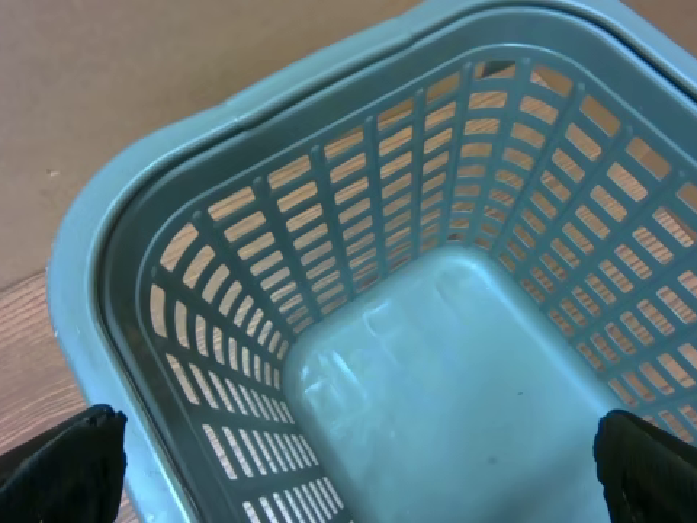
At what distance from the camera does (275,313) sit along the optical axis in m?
0.34

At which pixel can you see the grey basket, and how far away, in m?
(102, 262), 0.179 m

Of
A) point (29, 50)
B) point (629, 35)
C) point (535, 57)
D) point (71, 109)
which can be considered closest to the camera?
point (629, 35)

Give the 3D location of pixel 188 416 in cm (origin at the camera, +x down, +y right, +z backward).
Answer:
(6.1, -6.3, -18.8)

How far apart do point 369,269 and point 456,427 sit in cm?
15.0

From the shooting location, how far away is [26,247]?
47.1 centimetres

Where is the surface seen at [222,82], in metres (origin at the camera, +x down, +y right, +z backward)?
(-0.157, -0.109, -0.415)

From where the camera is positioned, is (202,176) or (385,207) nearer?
(202,176)

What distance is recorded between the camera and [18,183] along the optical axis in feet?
1.34

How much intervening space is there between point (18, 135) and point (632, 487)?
17.45 inches

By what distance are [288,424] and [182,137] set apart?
234mm

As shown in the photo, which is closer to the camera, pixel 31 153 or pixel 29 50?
pixel 29 50

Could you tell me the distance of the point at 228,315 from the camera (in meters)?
0.29

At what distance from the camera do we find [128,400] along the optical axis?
156 mm

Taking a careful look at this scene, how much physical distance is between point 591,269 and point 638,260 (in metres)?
0.03

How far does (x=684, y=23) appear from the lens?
37.0cm

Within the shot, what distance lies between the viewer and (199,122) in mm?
196

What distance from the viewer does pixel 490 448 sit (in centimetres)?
37.8
